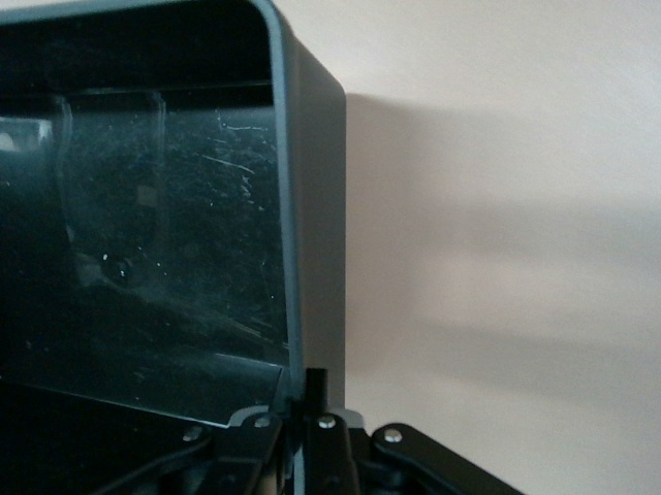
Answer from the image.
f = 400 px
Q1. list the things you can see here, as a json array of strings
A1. ["dark grey bin", "black gripper", "pale surface"]

Q2. So which is further, the point at (618,441) or the box @ (310,206)?
A2. From the camera's viewpoint, the farther of the point at (618,441) and the box @ (310,206) is the point at (618,441).

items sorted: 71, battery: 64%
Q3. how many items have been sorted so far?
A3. 71 items

Q4. Let me check the distance from the point at (2,329) to the box @ (310,206).
A4. The Euclidean distance from the point at (2,329) to the box @ (310,206) measures 31.4 centimetres.

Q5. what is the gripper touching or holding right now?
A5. the edge of the dark bin

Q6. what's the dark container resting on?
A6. it's sitting on a plain pale surface.

Q7. Along the viewing direction, how far away is the point at (634,110)?
A7. Seen from the camera, the point at (634,110) lies at a depth of 19.8 centimetres.

